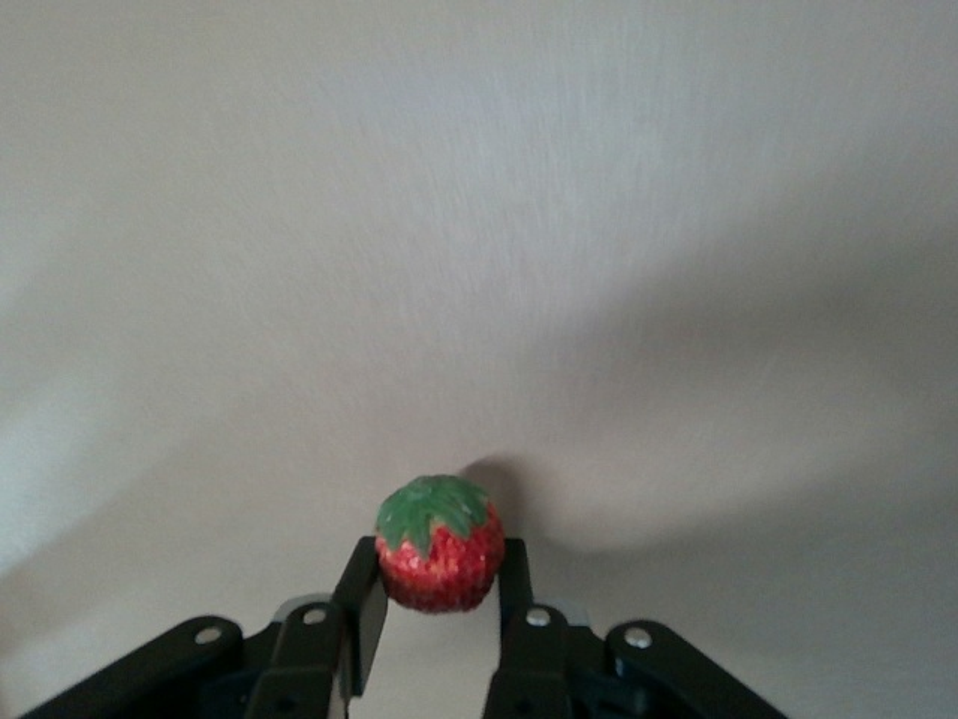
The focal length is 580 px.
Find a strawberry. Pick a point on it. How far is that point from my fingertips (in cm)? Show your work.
Where the fingertips would meet: pixel (444, 572), depth ≈ 16.4 cm
Strawberry: pixel (440, 539), depth ≈ 13.8 cm
Ahead = object depth − fingertip depth = 13.8 − 16.4 = -2.6 cm
Right of the fingertips ≈ 0.1 cm
Down from the fingertips ≈ -1.7 cm
Straight-line distance = √(ahead² + right² + down²) = √((-2.6)² + 0.1² + (-1.7)²) = 3.1 cm
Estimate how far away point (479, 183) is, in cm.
14.7
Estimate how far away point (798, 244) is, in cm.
12.3
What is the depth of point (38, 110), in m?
0.200
